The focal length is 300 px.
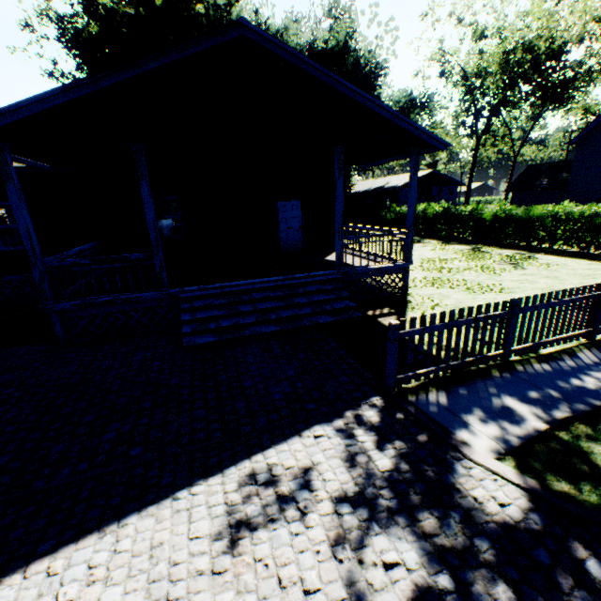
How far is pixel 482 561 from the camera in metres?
2.62

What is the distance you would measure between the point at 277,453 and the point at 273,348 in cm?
300

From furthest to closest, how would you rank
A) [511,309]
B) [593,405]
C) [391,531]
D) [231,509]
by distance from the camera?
1. [511,309]
2. [593,405]
3. [231,509]
4. [391,531]

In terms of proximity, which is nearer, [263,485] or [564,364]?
[263,485]

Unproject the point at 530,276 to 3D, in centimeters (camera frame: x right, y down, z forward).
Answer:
(891, -93, 1166)

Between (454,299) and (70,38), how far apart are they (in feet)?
136

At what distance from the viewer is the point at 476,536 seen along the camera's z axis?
2807 mm

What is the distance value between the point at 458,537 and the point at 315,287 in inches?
251

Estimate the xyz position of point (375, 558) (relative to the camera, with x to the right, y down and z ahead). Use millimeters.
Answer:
(663, 2290, 2670)

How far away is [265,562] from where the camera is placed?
2664mm

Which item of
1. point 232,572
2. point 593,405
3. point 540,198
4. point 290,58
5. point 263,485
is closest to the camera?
point 232,572

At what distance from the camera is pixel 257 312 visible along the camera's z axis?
347 inches

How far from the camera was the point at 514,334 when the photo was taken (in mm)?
5645

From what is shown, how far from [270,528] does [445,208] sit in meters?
25.0

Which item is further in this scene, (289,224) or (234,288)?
(289,224)

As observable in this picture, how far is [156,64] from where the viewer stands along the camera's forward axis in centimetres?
600

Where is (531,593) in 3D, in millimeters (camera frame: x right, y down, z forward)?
(1839, 2333, 2396)

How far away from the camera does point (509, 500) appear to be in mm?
3115

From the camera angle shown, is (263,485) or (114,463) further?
(114,463)

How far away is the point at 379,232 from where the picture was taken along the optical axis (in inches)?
1168

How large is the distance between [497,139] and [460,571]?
54.2 m

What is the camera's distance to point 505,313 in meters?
5.34

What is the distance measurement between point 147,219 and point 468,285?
414 inches
